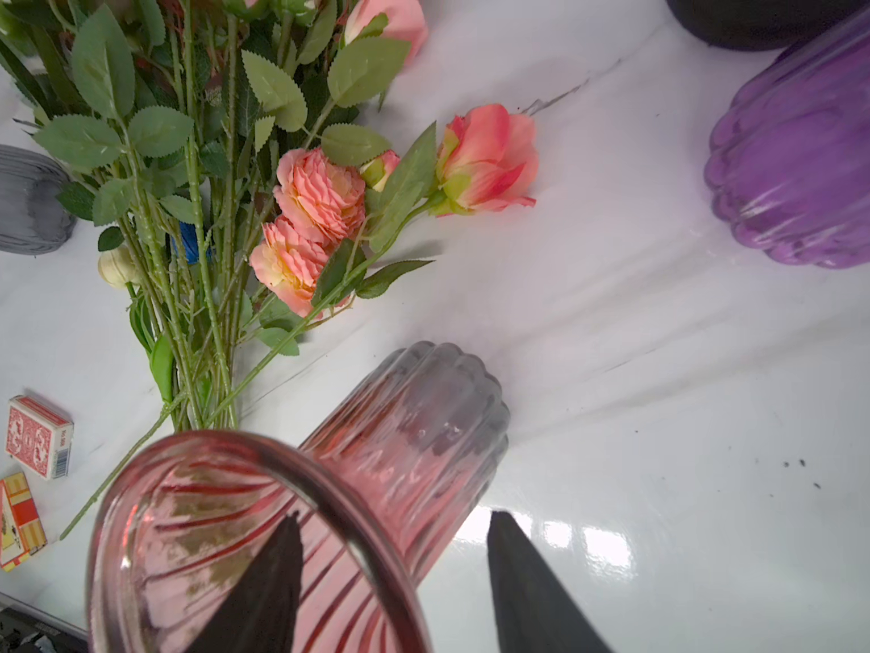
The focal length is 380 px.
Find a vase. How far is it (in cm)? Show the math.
Location: (826, 174)
Edges: (827, 32), (827, 267)
Size in pixels = 267 - 32 = 235 px
Physical size ≈ 10.3 cm
Distance from the camera = focal length × physical size / size in pixels = 380 × 10.3 / 235 = 16.7 cm
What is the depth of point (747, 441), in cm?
22.4
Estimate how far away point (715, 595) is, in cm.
23.3
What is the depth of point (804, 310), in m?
0.212
